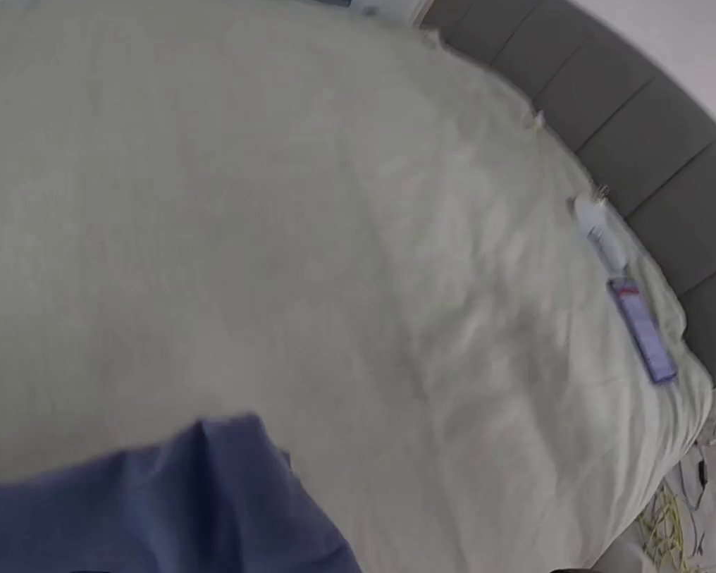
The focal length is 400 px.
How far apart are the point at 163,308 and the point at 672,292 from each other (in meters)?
0.722

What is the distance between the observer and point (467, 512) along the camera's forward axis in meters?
0.223

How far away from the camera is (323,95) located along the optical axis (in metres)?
0.453

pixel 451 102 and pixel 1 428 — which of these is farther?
pixel 451 102

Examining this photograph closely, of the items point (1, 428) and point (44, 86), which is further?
point (44, 86)

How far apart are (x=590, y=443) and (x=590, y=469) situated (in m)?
0.028

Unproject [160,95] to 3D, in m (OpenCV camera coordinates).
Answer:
(-0.186, -0.199, 0.341)

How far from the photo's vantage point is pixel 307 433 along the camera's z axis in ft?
0.697

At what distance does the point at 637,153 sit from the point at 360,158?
0.540 metres

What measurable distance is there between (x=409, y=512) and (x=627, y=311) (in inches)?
18.94

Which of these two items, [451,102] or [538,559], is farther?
[451,102]

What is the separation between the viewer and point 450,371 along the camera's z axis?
287 mm

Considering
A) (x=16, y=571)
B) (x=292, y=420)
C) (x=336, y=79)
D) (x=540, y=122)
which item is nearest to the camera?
(x=16, y=571)

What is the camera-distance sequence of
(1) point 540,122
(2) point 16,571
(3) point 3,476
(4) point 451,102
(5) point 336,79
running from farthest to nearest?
(1) point 540,122 > (4) point 451,102 > (5) point 336,79 > (3) point 3,476 > (2) point 16,571

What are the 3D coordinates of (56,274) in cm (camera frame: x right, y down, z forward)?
(-18.1, -1.8, 20.0)

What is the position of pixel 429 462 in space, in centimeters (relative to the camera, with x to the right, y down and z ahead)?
(4.7, 11.0, 23.4)

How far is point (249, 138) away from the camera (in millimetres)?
346

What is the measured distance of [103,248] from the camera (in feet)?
0.735

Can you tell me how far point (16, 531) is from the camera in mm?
112

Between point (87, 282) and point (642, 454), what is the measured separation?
0.535 meters

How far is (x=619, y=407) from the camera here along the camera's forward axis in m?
0.370

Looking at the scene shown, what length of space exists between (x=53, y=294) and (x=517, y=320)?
1.224 ft

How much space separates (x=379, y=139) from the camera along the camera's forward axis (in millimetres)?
437
